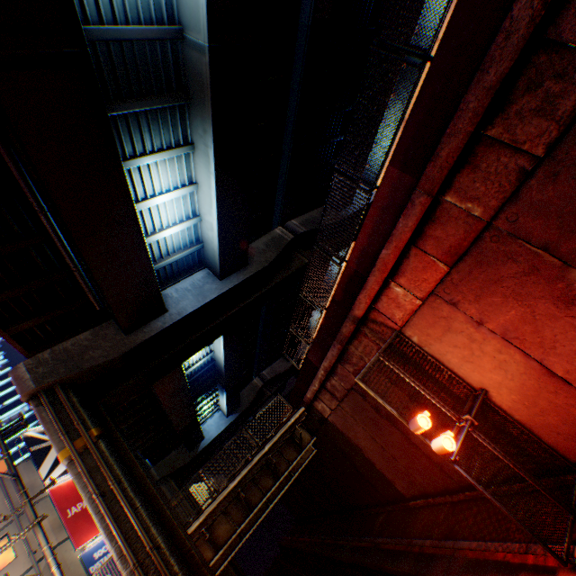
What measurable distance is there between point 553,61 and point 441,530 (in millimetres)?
12340

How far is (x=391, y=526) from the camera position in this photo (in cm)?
1269

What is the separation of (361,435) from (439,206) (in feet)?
35.4

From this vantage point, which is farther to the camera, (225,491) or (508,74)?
(225,491)

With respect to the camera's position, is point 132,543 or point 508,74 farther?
point 132,543

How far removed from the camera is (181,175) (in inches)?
487

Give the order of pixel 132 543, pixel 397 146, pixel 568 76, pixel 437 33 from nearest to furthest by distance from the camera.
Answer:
1. pixel 568 76
2. pixel 437 33
3. pixel 397 146
4. pixel 132 543

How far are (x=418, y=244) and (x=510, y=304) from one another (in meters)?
2.13

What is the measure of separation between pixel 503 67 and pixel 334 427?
1434 cm

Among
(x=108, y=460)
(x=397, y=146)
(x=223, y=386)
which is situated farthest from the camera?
(x=223, y=386)

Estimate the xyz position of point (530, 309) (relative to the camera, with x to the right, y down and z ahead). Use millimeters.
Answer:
(4662, 406, 5535)

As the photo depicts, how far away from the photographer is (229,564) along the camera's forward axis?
2823 cm

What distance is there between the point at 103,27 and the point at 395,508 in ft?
68.0

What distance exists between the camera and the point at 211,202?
42.2 ft

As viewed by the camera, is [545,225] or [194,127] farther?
[194,127]

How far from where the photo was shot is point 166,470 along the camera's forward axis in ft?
104

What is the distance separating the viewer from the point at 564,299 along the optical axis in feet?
16.6

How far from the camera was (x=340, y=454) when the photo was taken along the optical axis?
1555 cm

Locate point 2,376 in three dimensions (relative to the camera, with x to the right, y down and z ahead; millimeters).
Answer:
(-47749, 14813, 48125)

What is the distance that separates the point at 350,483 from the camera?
1659 centimetres

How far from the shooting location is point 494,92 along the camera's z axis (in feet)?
13.9

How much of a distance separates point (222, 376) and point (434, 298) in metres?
24.0

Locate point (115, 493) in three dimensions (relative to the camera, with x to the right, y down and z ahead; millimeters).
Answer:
(-6157, 7347, 10289)
